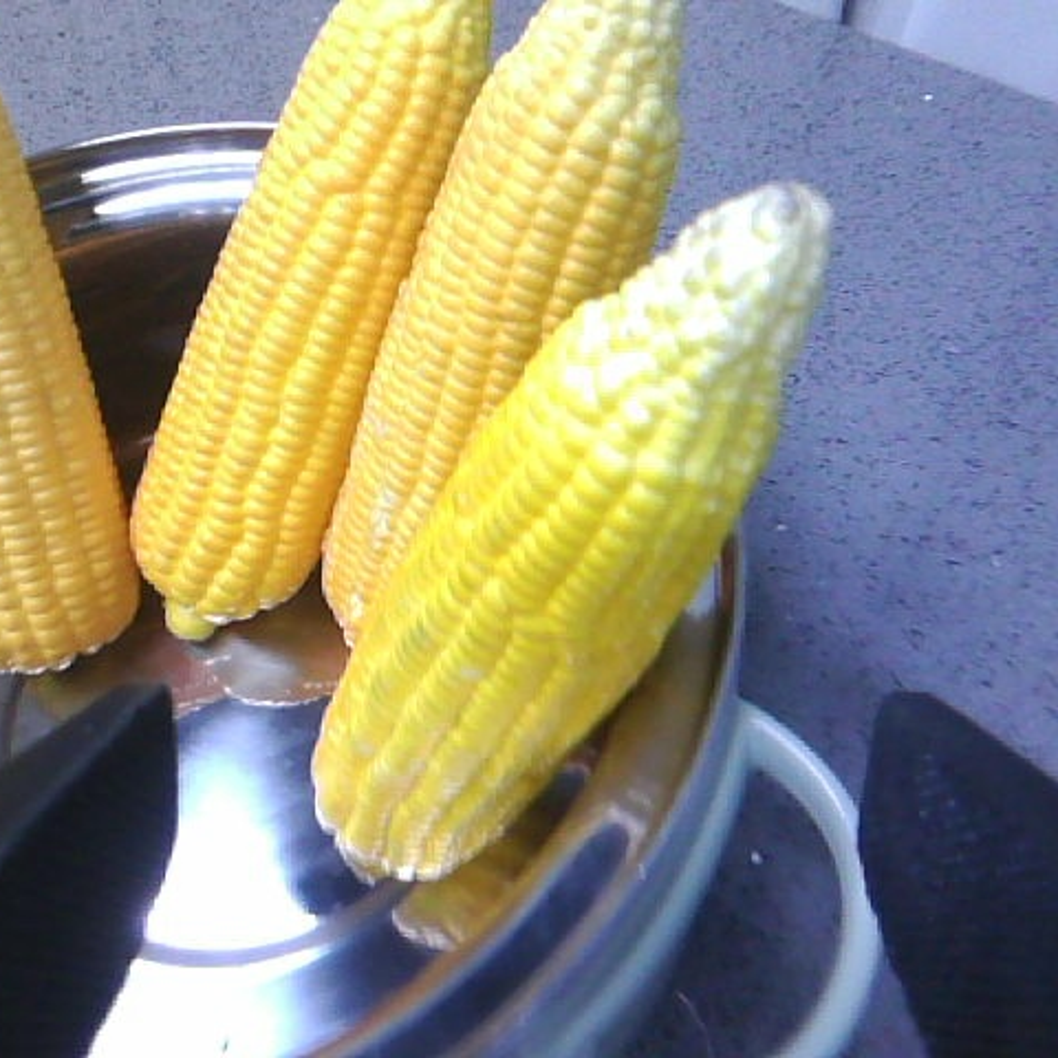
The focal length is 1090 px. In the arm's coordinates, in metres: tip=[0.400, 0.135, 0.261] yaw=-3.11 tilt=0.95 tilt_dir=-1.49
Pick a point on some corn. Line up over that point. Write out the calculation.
Corn: at (587, 508)
Where the gripper would land: (564, 912)
Gap right in the image ≈ 0.005 m
Gap up in the image ≈ 0.044 m
Image right, in the arm's axes = (cos(yaw), sin(yaw)) = (cos(-3.11), sin(-3.11)) = (-1.000, -0.032)
Image up, in the arm's axes = (-sin(yaw), cos(yaw)) = (0.032, -1.000)
Move = gap right × image right + gap up × image up = 0.005 × (-1.000, -0.032) + 0.044 × (0.032, -1.000) = (-0.004, -0.044) m
New position = tip + move = (0.400, 0.135) + (-0.004, -0.044) = (0.396, 0.091) m
Length of the move = √((-0.004)² + (-0.044)²) = 0.044 m
Lined up before moving (within 0.02 m)? 0.044 ≥ 0.02, so no
